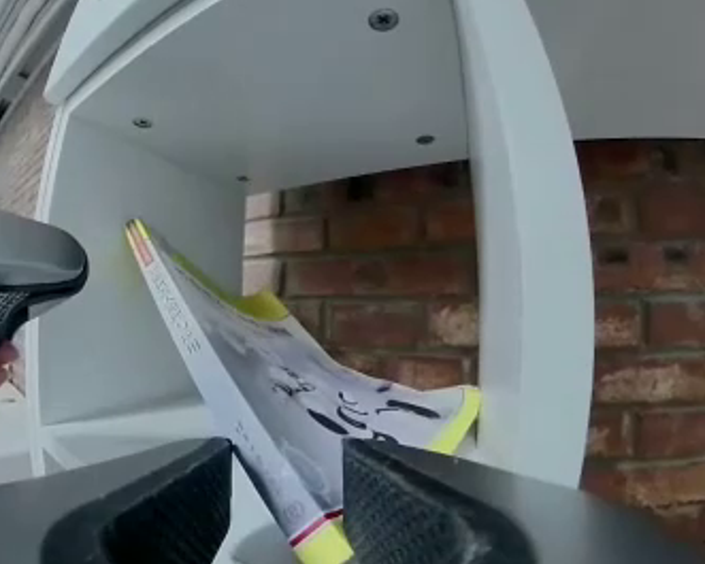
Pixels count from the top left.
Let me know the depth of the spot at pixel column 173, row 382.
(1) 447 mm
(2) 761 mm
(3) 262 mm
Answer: (3) 262 mm
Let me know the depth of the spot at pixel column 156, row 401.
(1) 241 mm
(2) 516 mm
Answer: (1) 241 mm
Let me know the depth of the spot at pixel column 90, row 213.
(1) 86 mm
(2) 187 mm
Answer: (2) 187 mm
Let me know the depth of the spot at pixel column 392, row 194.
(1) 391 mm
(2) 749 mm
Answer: (1) 391 mm
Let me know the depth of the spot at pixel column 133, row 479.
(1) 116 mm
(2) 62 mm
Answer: (2) 62 mm
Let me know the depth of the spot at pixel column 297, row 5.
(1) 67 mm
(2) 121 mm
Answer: (2) 121 mm
